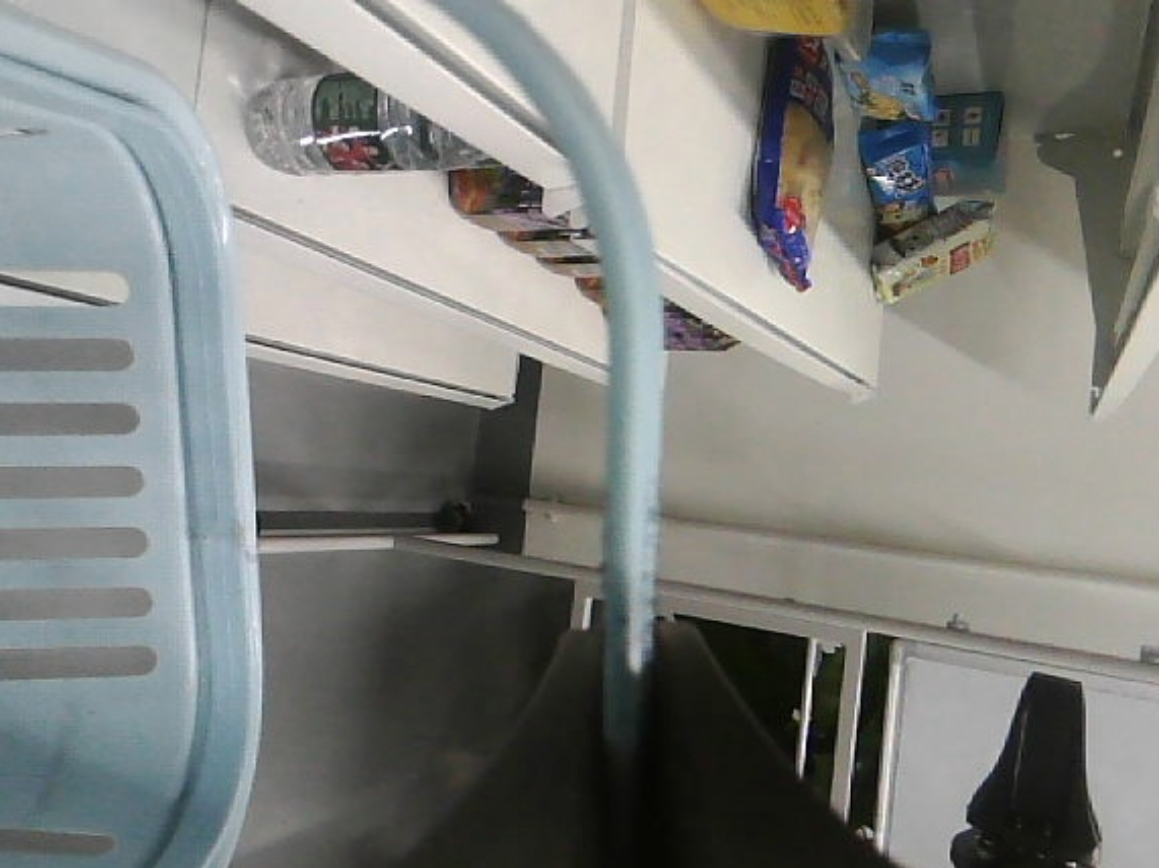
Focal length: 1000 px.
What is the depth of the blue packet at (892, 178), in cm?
119.0
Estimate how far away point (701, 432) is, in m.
1.624
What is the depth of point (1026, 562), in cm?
142.3
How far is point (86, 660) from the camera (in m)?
0.274
